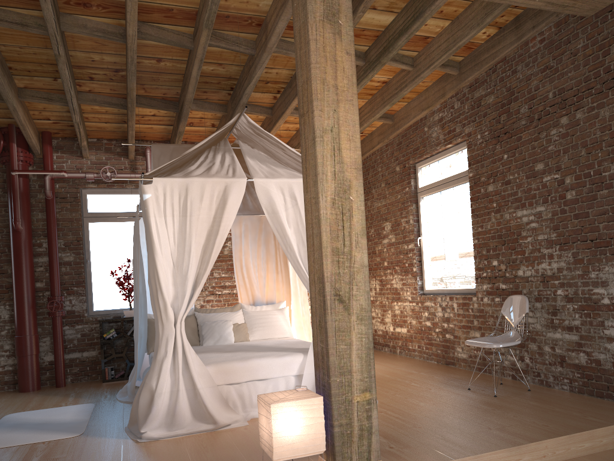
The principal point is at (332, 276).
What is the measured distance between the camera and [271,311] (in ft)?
22.1

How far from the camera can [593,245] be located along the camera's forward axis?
4.47 meters

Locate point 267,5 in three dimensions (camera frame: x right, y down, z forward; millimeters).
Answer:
(-577, -2335, 4569)

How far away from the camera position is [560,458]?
356cm

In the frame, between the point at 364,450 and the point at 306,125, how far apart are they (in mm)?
1960

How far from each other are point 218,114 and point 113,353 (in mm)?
3478

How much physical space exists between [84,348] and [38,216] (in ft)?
6.21

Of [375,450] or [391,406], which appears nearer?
[375,450]

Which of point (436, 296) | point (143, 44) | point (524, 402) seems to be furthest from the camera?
point (436, 296)

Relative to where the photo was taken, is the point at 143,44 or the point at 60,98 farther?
the point at 60,98

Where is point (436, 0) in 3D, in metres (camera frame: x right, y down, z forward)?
(0.83, -2.23, 4.28)

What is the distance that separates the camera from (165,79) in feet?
19.0

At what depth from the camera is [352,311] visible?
3096mm

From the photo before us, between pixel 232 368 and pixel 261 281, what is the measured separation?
2.36 meters

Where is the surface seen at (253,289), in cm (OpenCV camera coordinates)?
(-103, 17, 684)

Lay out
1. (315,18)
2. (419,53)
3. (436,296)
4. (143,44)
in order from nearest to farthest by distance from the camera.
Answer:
(315,18) → (143,44) → (419,53) → (436,296)

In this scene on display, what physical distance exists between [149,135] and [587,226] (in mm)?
5848

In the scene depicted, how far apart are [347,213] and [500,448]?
181 cm

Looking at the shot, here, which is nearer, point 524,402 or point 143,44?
point 524,402

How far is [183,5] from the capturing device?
4464 millimetres

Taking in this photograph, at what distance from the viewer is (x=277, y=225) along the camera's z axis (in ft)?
15.5

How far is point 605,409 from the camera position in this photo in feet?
13.7

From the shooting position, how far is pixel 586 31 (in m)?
4.42
